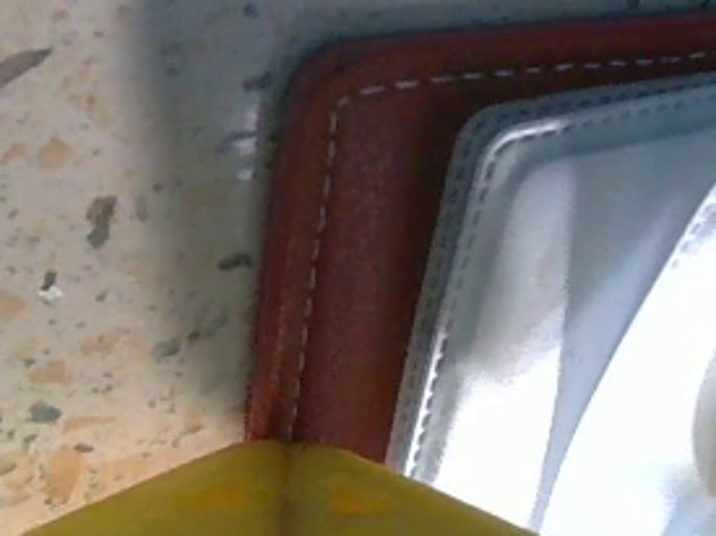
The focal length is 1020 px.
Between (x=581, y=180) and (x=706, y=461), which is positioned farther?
(x=706, y=461)

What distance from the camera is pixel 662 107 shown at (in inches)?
3.55

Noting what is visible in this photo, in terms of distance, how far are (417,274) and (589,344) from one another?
0.080 ft

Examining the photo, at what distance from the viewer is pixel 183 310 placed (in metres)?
0.082

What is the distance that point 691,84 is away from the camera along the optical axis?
0.092m

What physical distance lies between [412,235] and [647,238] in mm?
26

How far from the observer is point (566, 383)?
0.348ft

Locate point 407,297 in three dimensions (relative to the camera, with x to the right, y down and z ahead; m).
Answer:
(0.004, 0.002, 0.090)

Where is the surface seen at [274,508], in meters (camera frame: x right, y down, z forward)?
(-0.006, 0.018, 0.079)

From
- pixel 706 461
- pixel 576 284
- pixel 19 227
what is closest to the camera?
pixel 19 227

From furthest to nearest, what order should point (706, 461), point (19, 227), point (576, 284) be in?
1. point (706, 461)
2. point (576, 284)
3. point (19, 227)

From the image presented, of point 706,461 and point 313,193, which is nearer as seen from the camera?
point 313,193

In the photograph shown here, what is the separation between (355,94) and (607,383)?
0.050 metres

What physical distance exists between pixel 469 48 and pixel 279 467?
37 mm

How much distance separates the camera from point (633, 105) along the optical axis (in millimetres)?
88

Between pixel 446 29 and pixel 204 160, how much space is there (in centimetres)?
2.2

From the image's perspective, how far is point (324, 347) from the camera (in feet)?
0.289

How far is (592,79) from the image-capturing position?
0.087 m

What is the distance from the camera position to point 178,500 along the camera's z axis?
0.079 metres

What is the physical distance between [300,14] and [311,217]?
0.66 inches

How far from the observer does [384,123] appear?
78 mm

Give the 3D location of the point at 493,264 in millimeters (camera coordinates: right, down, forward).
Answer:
(12, -1, 90)
